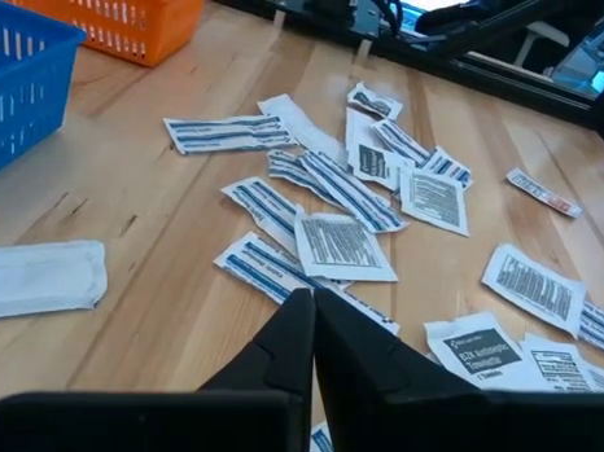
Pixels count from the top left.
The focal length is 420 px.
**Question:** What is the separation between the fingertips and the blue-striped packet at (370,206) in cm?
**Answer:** About 17.4 cm

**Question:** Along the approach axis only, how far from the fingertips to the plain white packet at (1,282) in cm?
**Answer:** About 5.6 cm

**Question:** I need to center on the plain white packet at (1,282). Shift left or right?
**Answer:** Left

